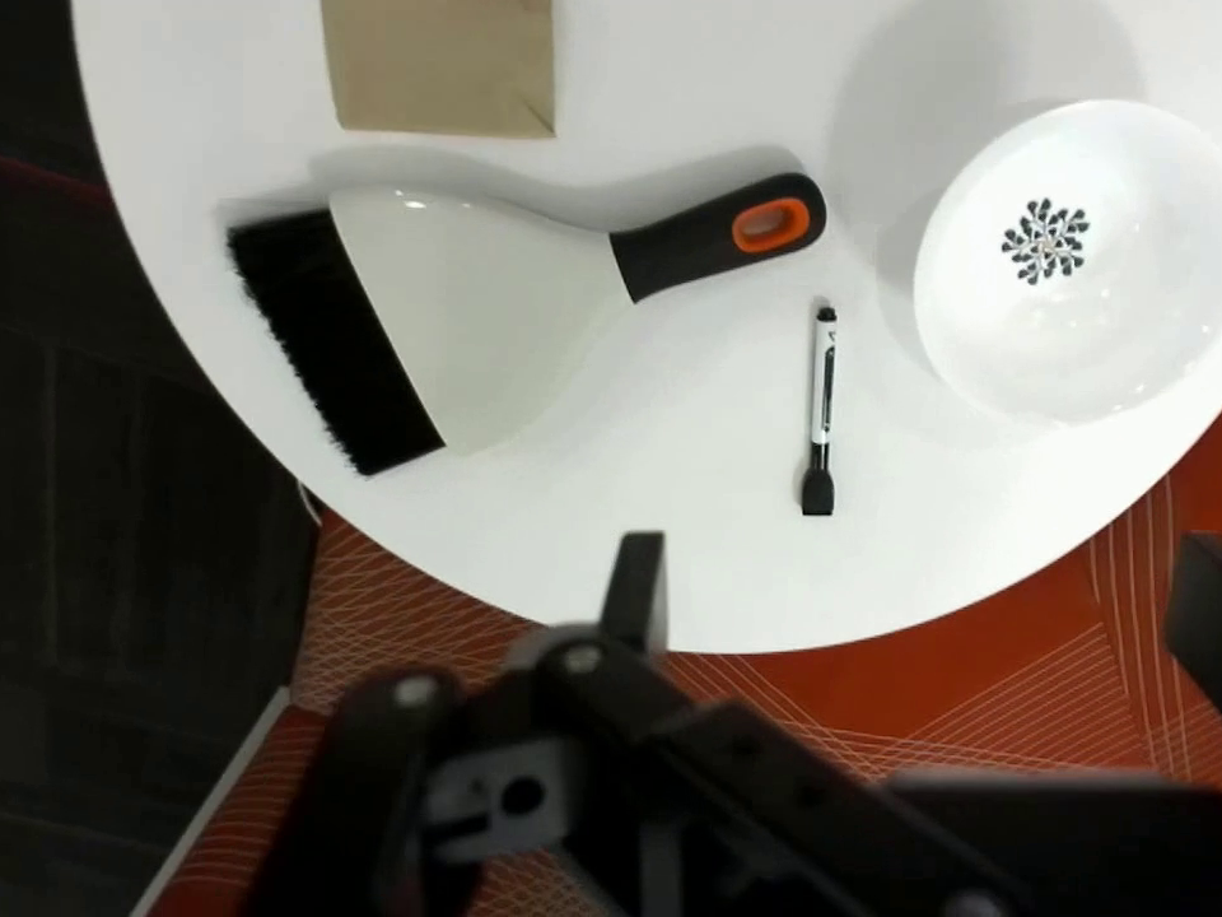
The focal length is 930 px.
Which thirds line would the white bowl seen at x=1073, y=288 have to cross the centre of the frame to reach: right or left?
left
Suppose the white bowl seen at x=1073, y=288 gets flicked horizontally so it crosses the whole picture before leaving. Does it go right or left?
left
